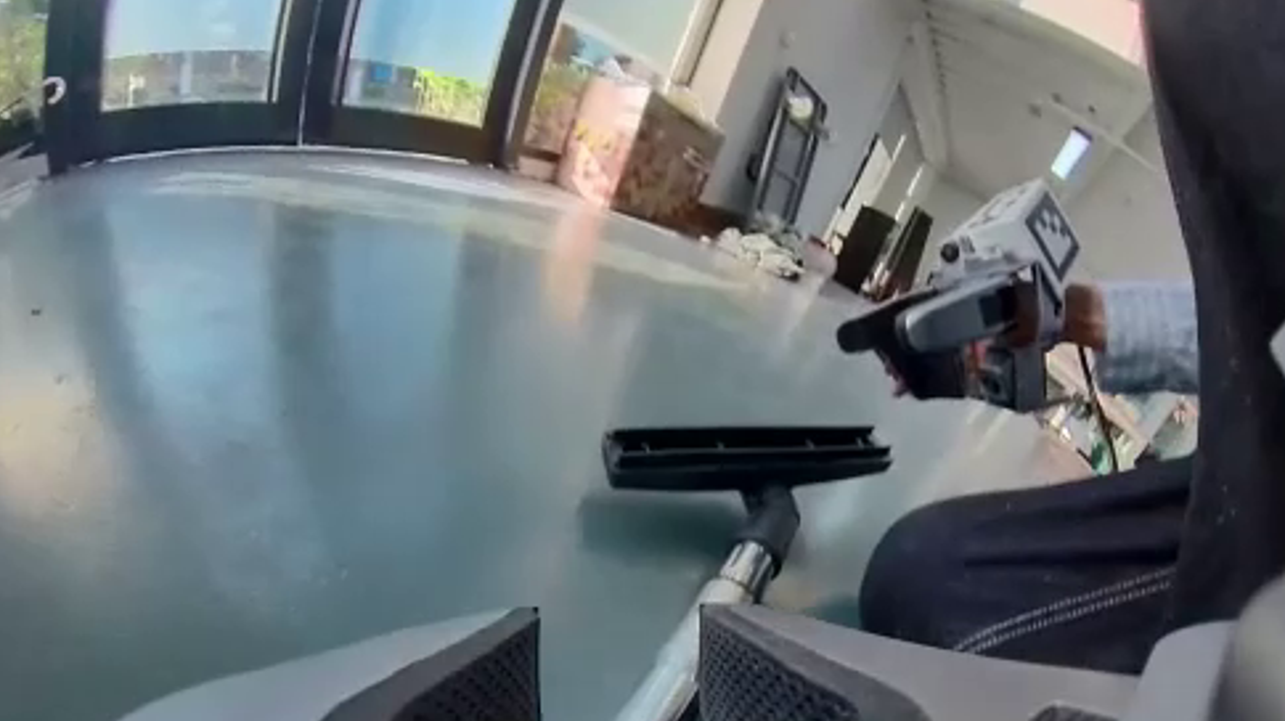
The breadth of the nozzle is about 5 cm.
